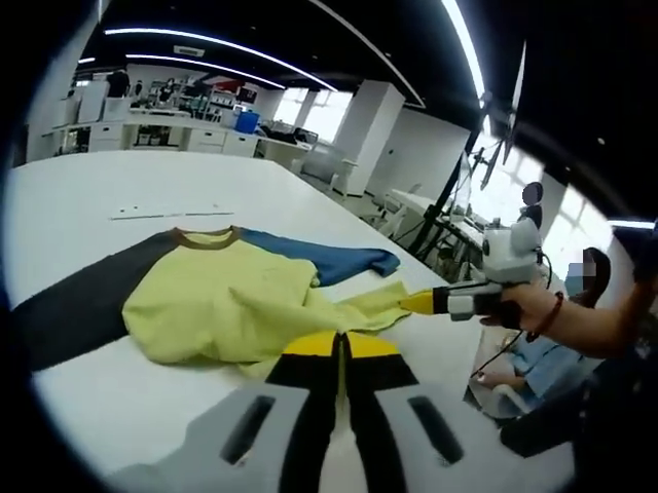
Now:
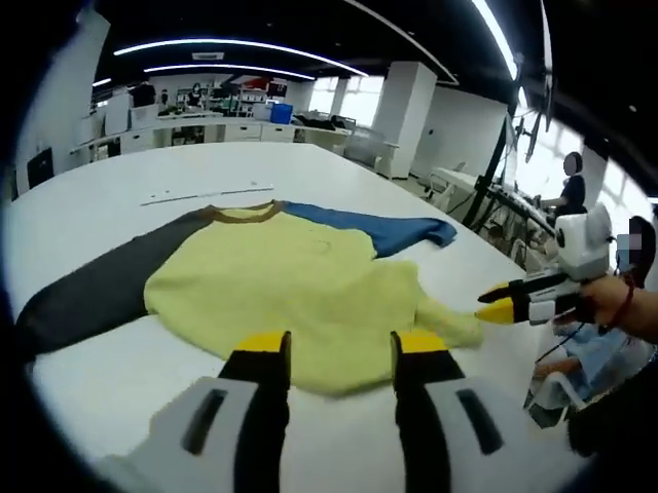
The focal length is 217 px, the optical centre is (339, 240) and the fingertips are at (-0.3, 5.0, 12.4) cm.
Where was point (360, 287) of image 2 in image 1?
[305, 314]
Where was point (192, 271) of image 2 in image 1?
[161, 295]
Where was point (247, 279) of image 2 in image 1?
[210, 306]
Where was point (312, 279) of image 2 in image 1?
[264, 307]
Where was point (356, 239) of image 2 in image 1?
[303, 269]
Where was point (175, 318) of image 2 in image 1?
[147, 340]
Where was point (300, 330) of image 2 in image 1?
[254, 352]
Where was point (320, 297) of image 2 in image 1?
[269, 322]
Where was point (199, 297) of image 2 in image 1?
[169, 320]
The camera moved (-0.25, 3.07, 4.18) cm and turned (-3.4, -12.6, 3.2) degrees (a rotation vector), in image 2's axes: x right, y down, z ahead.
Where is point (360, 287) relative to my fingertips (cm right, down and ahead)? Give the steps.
In image 1: (305, 314)
Lens distortion: too large to triangulate
Depth ~ 24.5 cm
Right of the camera = (x - centre x) * depth / focal length = (360 - 339) * 24.5 / 217 = 2.4 cm
Down from the camera = (y - centre y) * depth / focal length = (287 - 240) * 24.5 / 217 = 5.3 cm
Offset = (right, down, depth) - fingertips = (2.4, 5.3, 24.5) - (-0.3, 5.0, 12.4) = (2.7, 0.3, 12.1) cm
Is that point where the fingertips would close? no
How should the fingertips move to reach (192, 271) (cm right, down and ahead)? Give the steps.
In image 1: (161, 295)
Lens distortion: too large to triangulate
Depth ~ 20.0 cm
Right of the camera ~ -16.3 cm
Down from the camera ~ 3.5 cm
Offset = (right, down, depth) - fingertips = (-16.3, 3.5, 20.0) - (-0.3, 5.0, 12.4) = (-16.0, -1.5, 7.6) cm
Is that point where the fingertips would close? no
